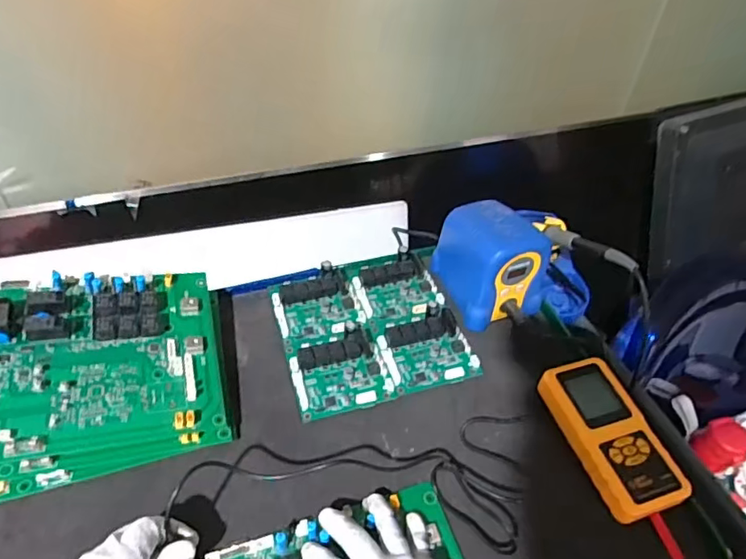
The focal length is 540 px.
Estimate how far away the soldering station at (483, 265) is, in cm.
59.2
